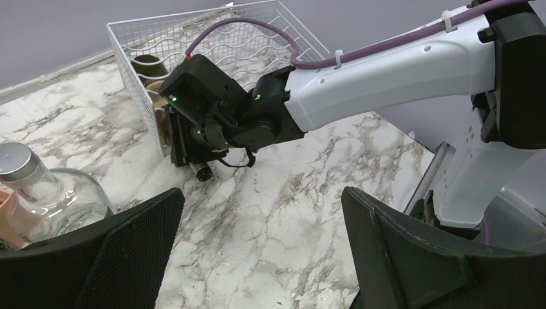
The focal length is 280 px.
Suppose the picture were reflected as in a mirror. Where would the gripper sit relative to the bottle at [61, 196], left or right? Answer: left
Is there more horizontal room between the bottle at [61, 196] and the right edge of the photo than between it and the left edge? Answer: yes
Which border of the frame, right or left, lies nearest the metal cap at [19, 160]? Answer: left
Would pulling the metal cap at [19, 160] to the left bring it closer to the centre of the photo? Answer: no
